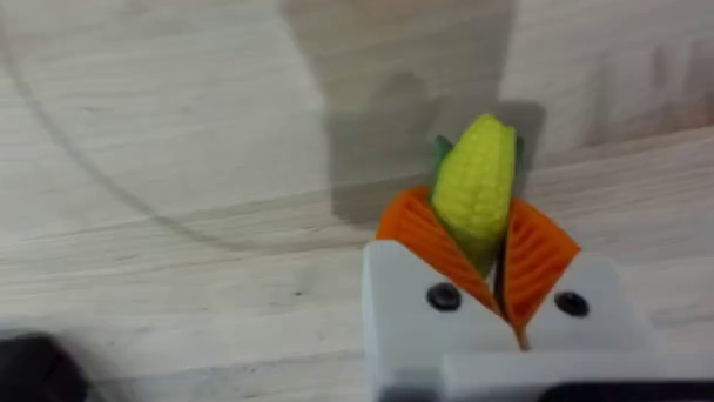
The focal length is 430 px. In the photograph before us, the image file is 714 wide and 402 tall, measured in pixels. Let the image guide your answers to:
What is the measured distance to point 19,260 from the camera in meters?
0.254

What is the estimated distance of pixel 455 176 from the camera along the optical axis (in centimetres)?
17.6

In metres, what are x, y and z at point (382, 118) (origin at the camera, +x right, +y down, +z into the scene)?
(0.013, -0.041, 0.215)

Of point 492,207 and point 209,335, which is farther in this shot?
point 209,335

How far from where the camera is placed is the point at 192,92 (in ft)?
0.683

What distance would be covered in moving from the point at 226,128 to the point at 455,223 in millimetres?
123

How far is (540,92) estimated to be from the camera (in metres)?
0.210

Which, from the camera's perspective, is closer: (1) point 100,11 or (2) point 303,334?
(1) point 100,11

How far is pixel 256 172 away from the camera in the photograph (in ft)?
0.749

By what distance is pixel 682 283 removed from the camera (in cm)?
26.7

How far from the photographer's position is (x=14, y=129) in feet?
0.710

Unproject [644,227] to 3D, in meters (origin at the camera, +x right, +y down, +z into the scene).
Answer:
(0.165, 0.015, 0.247)

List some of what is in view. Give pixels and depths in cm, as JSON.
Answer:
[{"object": "vegetable", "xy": [475, 181], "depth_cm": 17.3}]

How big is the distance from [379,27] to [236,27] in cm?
6.5

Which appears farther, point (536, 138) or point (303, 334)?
point (303, 334)

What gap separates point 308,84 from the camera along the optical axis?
0.206 m

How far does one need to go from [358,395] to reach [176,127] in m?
0.223

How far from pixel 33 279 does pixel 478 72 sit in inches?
11.18
